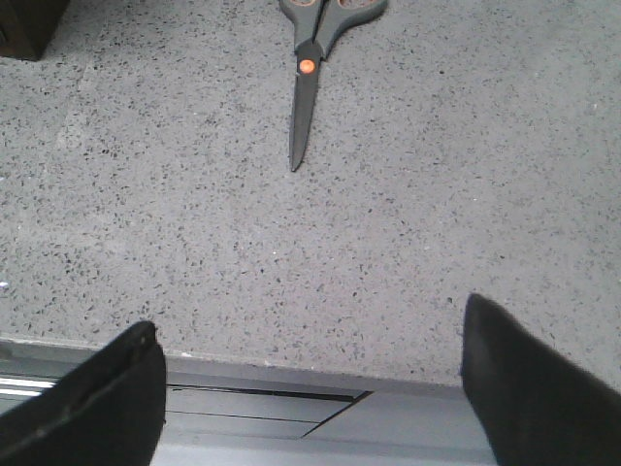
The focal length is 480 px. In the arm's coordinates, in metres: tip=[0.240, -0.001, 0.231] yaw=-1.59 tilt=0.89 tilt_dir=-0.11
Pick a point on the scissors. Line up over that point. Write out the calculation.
Scissors: pixel (320, 19)
Where the gripper would land: (292, 423)
Offset right in the picture ≈ 0.020 m
Offset up in the picture ≈ 0.270 m
Picture right, in the arm's axes = (cos(yaw), sin(yaw)) = (cos(-1.59), sin(-1.59)) = (-0.019, -1.000)
Picture up, in the arm's axes = (-sin(yaw), cos(yaw)) = (1.000, -0.019)
Move = offset right × picture right + offset up × picture up = 0.020 × (-0.019, -1.000) + 0.270 × (1.000, -0.019) = (0.270, -0.025) m
Target = tip + move = (0.240, -0.001) + (0.270, -0.025) = (0.510, -0.026) m
Distance to move = √(0.270² + (-0.025)²) = 0.271 m
Lined up before the move (within 0.02 m)? 0.271 ≥ 0.02, so no
